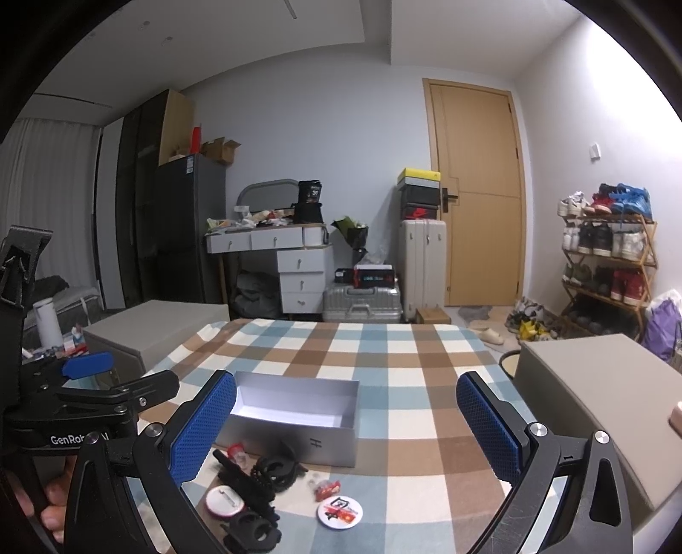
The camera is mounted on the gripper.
Estimate how far from the lens the surface at (486, 326) is. (Unit: m) Leave out the unit.
1.71
I want to know how far the surface at (248, 456) is from the camera. (Unit: m) Leave out the unit.
0.25
I want to know how far the surface at (478, 287) is from the camera. (Unit: m) Leave out the unit.
2.15
Next: depth of the surface at (445, 198) minus depth of the surface at (435, 313). (Unit: m) Leave out the unit.
0.43
Estimate how far the surface at (486, 326) lies from the surface at (445, 198) in the physical scene. (Unit: m) Leave out the unit.
1.09
Quick one: depth of the surface at (445, 136) in m? Leave out the unit.
1.84
Please tell me the depth of the surface at (419, 91) as seen from the camera. (Unit: m) Leave out the unit.
1.75
